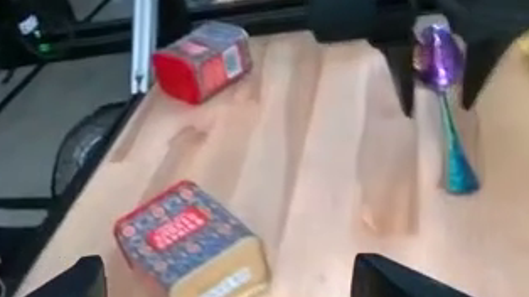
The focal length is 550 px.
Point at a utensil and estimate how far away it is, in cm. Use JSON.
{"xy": [435, 36], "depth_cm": 35.3}
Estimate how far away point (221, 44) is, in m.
0.55
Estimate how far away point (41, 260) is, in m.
0.42
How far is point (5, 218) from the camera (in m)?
2.03
